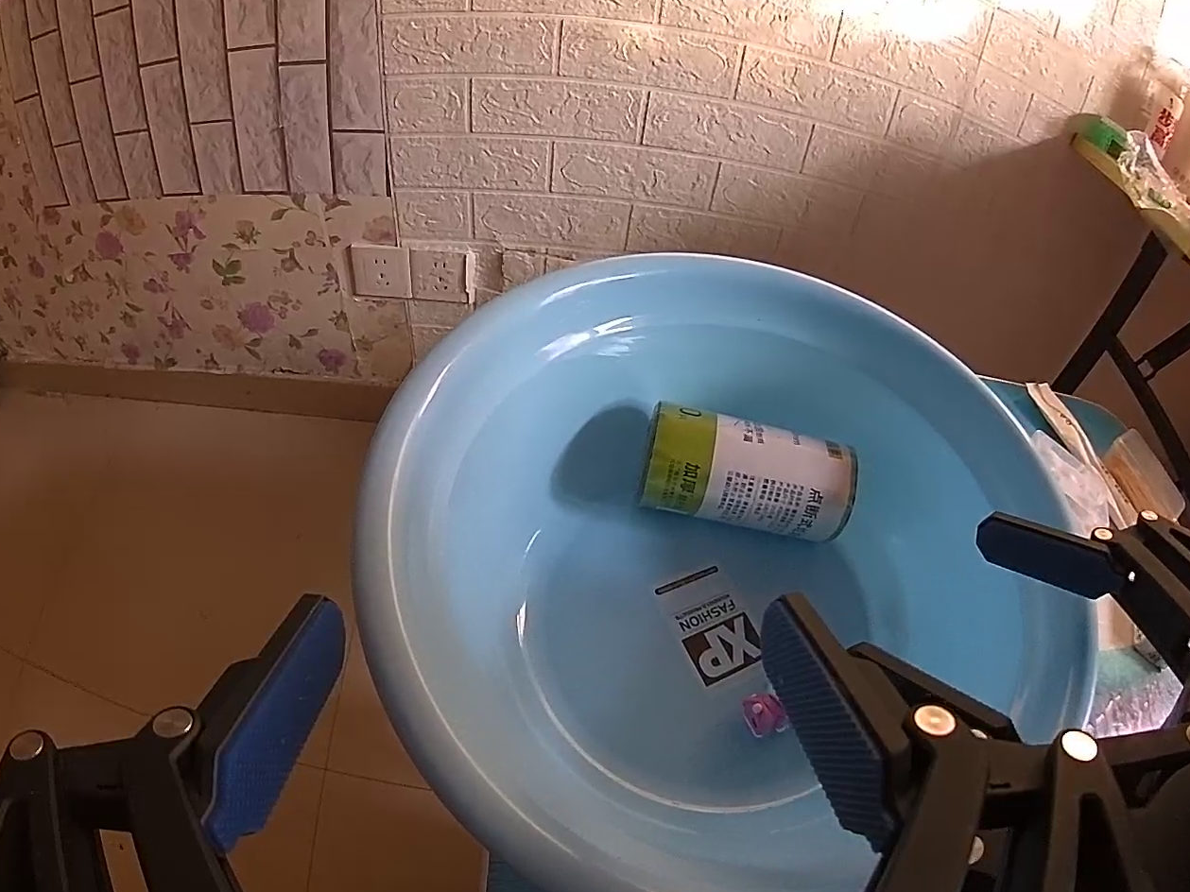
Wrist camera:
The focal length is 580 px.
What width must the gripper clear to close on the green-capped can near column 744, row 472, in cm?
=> 4.4 cm
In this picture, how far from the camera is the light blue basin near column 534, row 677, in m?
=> 0.198 m
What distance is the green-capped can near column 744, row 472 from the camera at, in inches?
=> 9.1 in
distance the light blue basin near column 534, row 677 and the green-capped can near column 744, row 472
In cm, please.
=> 11.7 cm
